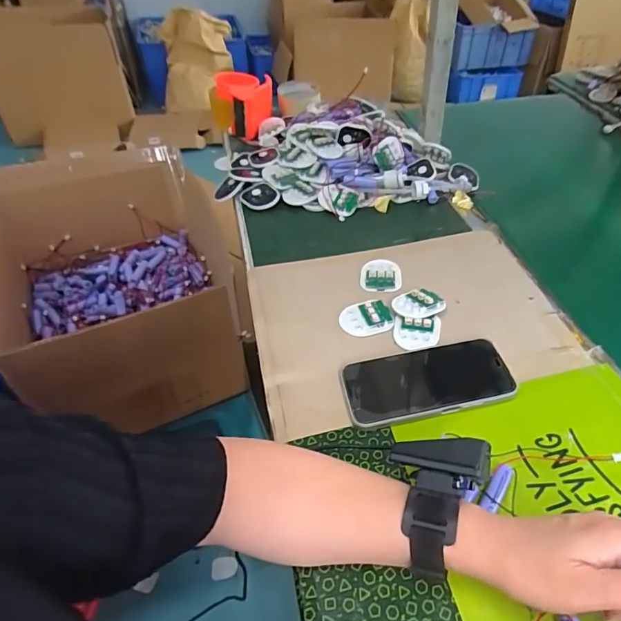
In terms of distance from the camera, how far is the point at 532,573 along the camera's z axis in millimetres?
248

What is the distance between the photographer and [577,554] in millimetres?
239

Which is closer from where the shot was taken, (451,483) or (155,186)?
(451,483)

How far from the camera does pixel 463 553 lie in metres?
0.272

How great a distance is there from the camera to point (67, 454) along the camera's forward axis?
0.880 feet

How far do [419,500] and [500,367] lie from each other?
0.193m

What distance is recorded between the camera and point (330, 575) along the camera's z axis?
1.072 ft

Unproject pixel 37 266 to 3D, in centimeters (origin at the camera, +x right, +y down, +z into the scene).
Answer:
(-47.6, -7.7, 88.3)

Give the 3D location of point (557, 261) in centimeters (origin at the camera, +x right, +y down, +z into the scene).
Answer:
(62.2, -12.3, 108.6)

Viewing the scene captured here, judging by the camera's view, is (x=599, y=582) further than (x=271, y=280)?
No

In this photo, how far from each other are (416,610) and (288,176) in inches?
23.03

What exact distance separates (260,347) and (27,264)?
0.581m

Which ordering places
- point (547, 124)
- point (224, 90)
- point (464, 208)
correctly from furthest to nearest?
point (547, 124), point (224, 90), point (464, 208)

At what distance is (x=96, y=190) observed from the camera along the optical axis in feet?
2.819

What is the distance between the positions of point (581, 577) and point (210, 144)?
2.624 meters

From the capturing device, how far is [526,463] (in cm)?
36.3

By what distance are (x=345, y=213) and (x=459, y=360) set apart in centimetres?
31.1

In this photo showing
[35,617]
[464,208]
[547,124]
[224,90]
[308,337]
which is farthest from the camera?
[547,124]

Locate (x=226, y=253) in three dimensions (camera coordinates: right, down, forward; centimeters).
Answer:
(-21.1, -14.6, 123.1)

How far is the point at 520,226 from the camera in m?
1.118

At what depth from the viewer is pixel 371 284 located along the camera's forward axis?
0.549 metres

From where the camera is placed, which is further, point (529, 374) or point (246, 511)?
point (529, 374)

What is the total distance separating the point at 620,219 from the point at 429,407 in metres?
0.804
